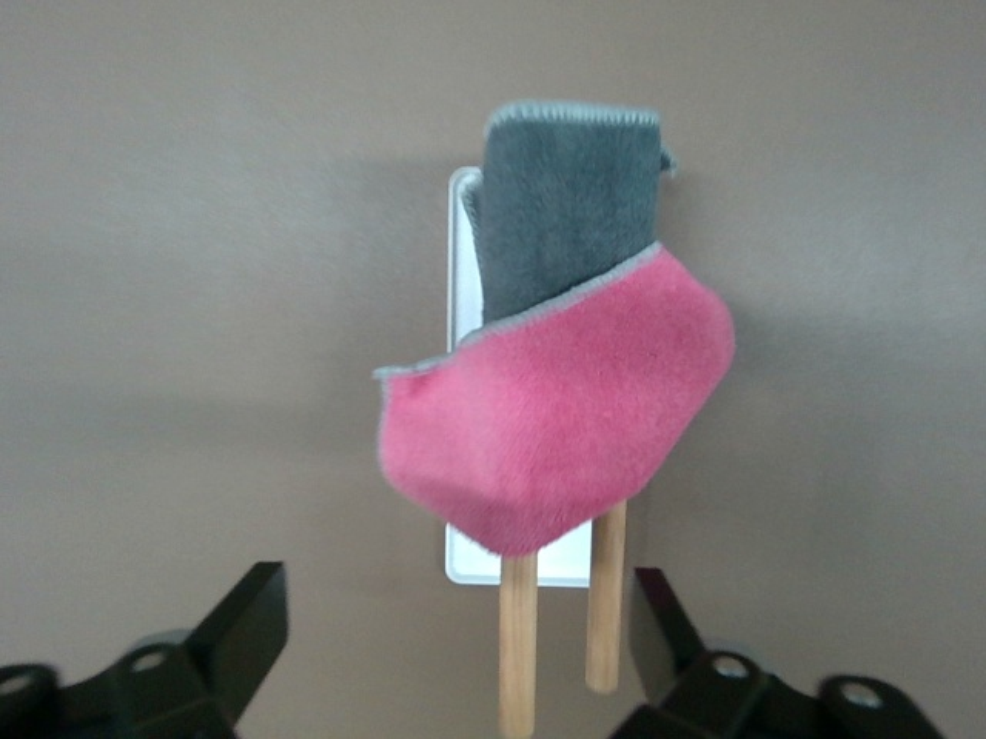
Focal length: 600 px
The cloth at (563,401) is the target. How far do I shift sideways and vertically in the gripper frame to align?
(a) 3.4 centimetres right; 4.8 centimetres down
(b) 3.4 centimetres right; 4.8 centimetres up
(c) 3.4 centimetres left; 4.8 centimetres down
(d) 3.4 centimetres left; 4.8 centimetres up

(b)

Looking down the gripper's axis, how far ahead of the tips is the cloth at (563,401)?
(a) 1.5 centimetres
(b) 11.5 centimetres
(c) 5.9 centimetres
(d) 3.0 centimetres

(c)

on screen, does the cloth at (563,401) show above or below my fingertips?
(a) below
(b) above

(b)

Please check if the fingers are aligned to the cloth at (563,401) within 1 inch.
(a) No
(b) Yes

(a)

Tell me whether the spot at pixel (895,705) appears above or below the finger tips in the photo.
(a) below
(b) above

(a)

